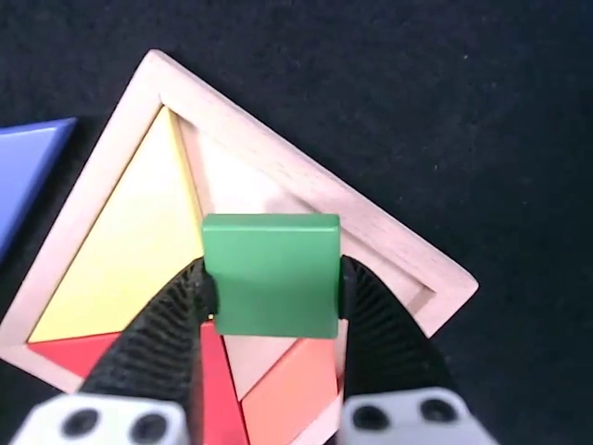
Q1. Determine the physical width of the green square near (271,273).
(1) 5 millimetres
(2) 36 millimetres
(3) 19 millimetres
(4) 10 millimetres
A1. 2

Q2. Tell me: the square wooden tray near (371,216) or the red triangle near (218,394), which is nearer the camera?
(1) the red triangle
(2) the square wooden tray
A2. 2

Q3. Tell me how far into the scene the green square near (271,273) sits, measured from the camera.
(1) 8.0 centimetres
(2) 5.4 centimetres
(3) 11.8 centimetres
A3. 3

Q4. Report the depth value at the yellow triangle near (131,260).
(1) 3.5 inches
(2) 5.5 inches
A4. 2

